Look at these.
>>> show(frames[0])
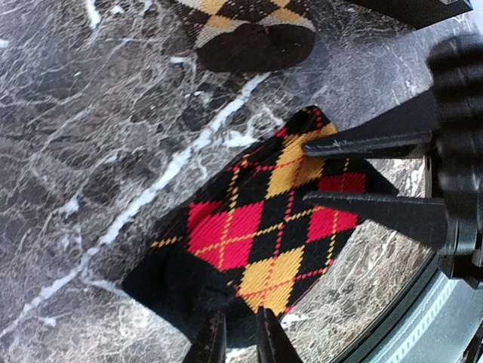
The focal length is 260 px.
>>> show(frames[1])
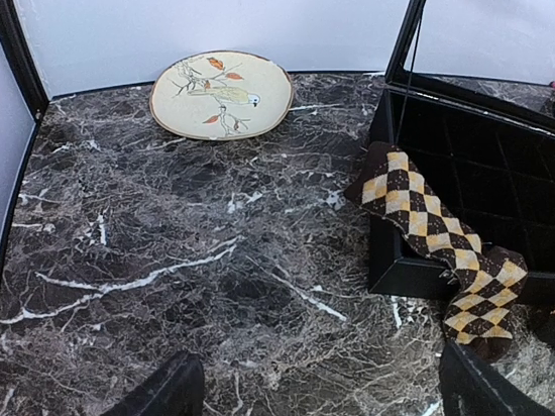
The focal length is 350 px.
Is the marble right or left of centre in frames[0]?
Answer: left
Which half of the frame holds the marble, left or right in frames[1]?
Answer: left
